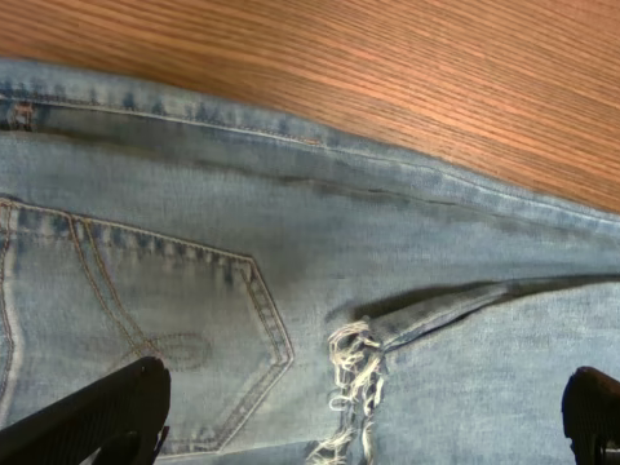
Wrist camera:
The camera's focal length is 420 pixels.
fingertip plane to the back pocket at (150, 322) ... 12cm
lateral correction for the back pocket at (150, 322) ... left
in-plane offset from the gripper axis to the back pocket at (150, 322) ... left by 12cm; down by 8cm
